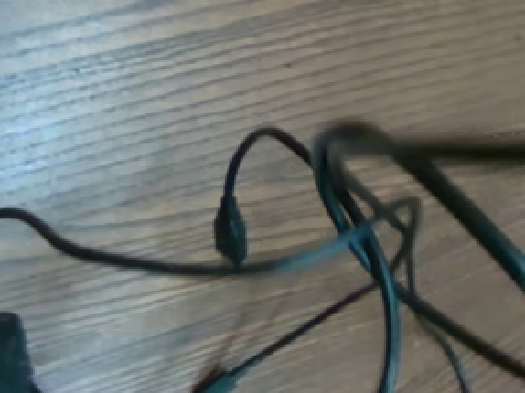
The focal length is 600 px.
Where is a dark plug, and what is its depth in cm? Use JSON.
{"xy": [227, 222], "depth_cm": 36.3}
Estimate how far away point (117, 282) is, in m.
0.327
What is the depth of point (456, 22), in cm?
47.6
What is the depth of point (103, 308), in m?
0.322
